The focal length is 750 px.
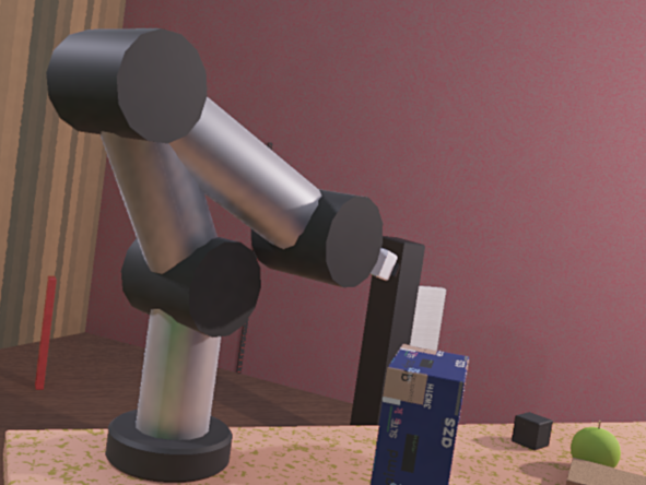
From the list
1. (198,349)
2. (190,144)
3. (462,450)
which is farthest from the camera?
(462,450)

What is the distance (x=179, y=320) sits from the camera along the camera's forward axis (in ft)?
2.485

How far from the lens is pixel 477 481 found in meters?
0.872

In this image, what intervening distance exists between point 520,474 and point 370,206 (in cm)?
38.5

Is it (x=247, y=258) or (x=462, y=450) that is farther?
(x=462, y=450)

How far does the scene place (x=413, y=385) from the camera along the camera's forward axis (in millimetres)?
597

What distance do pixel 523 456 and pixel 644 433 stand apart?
0.299m

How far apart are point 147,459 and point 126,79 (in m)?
0.370

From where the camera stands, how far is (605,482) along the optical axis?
85.7 cm

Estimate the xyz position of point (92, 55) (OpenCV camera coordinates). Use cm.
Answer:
(-20.0, -16.3, 65.3)

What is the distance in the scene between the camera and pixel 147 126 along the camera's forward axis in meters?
0.656

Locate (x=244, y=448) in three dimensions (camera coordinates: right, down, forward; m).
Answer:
(-0.091, 0.237, 0.874)

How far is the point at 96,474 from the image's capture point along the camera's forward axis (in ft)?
2.469

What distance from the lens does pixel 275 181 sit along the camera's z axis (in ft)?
2.471

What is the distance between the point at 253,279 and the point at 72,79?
0.876 ft

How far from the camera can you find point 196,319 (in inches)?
29.11

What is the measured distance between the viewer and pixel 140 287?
77.6cm

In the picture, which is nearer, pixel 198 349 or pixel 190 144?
pixel 190 144

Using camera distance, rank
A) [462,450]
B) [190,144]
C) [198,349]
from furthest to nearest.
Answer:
[462,450], [198,349], [190,144]

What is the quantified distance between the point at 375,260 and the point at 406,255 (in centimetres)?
131.9

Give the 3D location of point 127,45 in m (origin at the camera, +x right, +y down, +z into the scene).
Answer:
(-0.165, -0.166, 0.632)

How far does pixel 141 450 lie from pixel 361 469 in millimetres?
254

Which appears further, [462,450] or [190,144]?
[462,450]
